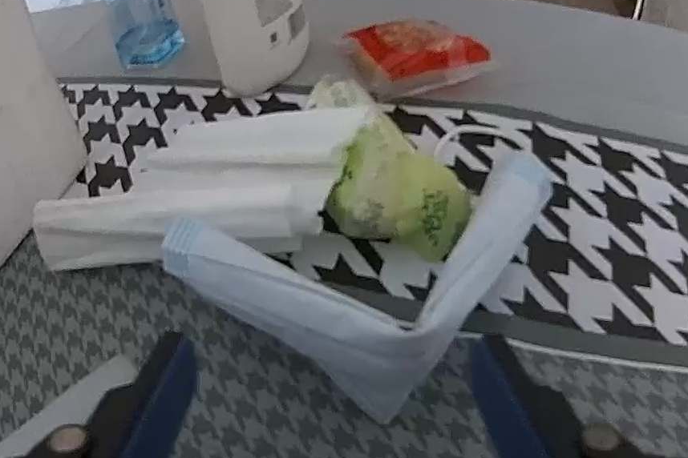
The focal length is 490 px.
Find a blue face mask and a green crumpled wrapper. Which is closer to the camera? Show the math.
Blue face mask: pixel (332, 301), depth ~ 12.3 cm
Green crumpled wrapper: pixel (396, 197), depth ~ 17.0 cm
Comparison: 12.3 < 17.0
Answer: blue face mask
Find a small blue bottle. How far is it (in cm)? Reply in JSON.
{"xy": [139, 5], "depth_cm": 29.4}
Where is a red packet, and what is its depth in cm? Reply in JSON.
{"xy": [416, 53], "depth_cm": 24.6}
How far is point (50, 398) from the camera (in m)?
0.16
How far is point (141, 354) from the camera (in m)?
0.17
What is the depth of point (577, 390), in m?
0.14
